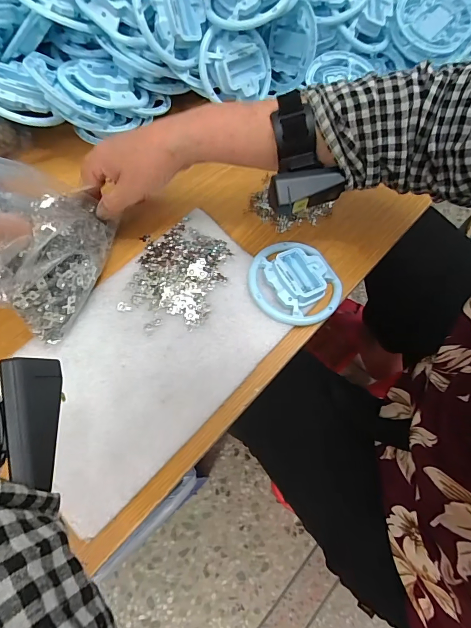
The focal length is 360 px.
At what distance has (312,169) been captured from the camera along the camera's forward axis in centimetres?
33.4

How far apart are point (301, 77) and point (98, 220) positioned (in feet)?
1.092

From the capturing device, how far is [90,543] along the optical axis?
30.5cm

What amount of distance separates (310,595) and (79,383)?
953 millimetres

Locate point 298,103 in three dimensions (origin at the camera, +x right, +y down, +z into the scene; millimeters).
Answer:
(56, -188, 322)

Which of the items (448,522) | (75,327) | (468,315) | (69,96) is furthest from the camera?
(69,96)

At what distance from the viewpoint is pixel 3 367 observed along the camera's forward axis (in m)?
0.181

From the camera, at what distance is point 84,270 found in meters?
0.360

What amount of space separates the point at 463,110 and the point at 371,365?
79.1 cm

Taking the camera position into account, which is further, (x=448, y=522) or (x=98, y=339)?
(x=98, y=339)

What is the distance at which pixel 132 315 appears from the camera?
15.26 inches

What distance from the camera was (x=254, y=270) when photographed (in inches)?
15.87

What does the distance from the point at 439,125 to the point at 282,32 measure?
0.311 m

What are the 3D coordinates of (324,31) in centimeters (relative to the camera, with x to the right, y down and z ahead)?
(11.6, -36.8, 47.1)

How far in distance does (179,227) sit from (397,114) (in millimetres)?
250

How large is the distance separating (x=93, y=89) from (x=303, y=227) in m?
0.301

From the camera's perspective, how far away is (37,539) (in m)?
0.131

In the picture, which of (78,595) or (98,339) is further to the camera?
(98,339)

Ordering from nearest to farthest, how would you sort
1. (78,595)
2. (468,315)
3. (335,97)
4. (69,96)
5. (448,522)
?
(78,595)
(448,522)
(335,97)
(468,315)
(69,96)

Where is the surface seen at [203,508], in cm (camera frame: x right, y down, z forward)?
(-8.8, 53.5, 99.7)

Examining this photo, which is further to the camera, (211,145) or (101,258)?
(101,258)

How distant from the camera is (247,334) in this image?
1.246 ft

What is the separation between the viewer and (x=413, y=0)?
487mm
